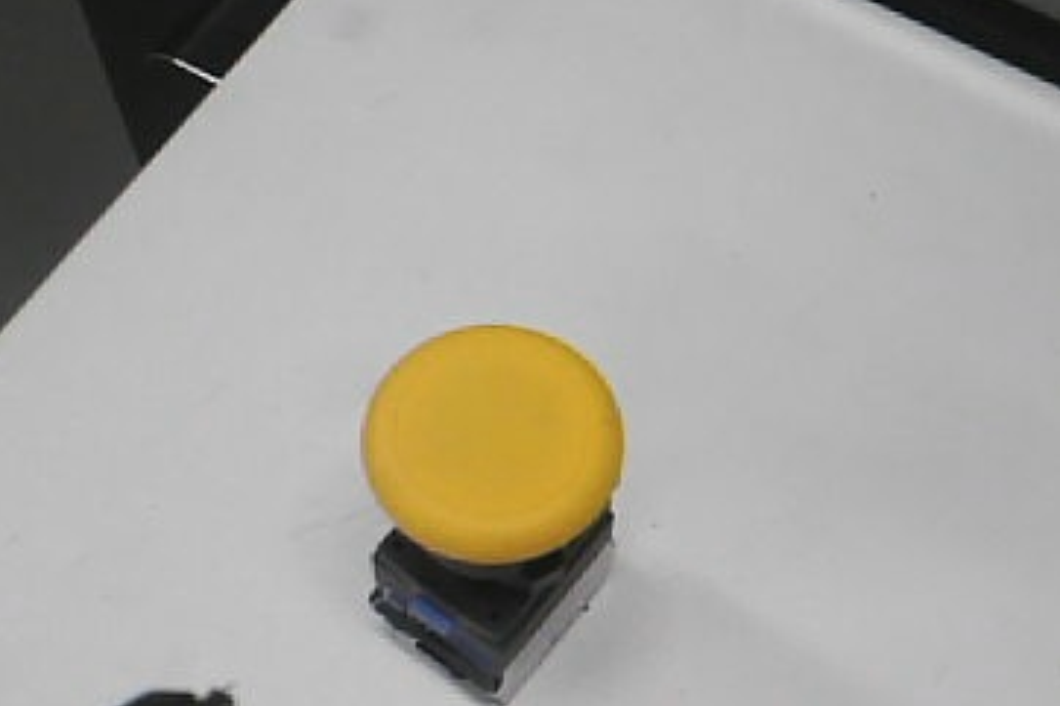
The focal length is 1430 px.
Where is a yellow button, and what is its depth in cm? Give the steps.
Pixel: (496, 423)
Edges: (364, 445), (622, 445)
Span in pixels = 622 - 364 = 258 px
Real span: about 3.7 cm
Distance = focal length * real span / span in pixels = 1430 * 3.7 / 258 = 20.5 cm
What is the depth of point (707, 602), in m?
0.281
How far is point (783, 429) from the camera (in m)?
0.301
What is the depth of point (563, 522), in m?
0.206
